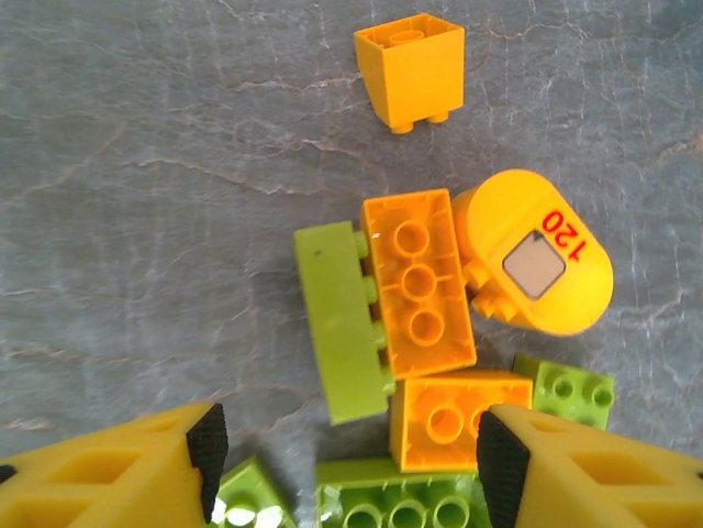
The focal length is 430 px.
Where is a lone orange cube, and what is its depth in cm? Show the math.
Location: (412, 66)
Edge pixels: (366, 86), (465, 59)
Apparent span = √((465 − 366)² + (86 − 59)²) = 103 px
Real span ≈ 3.8 cm
Depth = focal length × real span / apparent span = 430 × 3.8 / 103 = 15.9 cm
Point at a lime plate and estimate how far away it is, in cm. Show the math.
Location: (338, 319)
Edge pixels: (326, 224), (362, 417)
Apparent span = √((362 − 326)² + (417 − 224)²) = 196 px
Real span ≈ 6.4 cm
Depth = focal length × real span / apparent span = 430 × 6.4 / 196 = 14.0 cm
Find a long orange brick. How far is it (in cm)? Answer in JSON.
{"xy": [417, 281], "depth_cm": 15.7}
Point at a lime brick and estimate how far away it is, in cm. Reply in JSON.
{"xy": [401, 501], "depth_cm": 15.0}
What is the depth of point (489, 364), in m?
0.18
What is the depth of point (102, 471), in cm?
7.0
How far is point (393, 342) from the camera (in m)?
0.15
